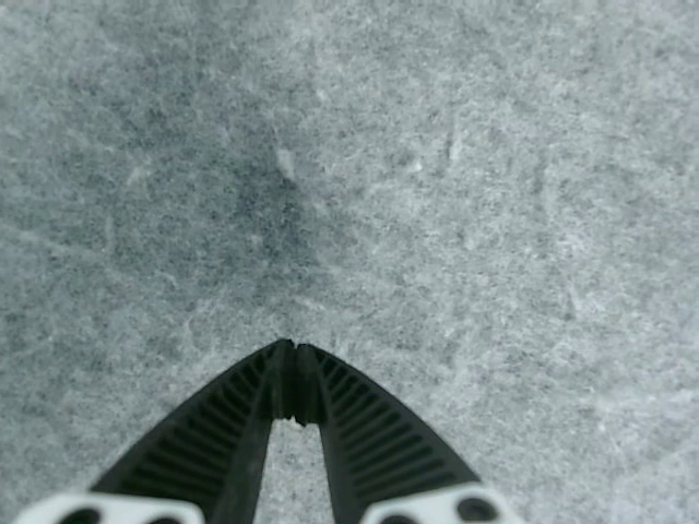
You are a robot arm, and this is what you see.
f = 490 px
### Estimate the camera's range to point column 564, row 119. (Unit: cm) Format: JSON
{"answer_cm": 15.5}

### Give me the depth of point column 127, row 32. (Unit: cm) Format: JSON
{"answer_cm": 15.5}

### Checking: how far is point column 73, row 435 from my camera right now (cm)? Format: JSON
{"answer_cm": 15.1}

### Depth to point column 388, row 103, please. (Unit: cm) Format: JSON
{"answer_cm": 15.4}

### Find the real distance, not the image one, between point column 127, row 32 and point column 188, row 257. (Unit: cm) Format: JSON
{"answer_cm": 7.3}

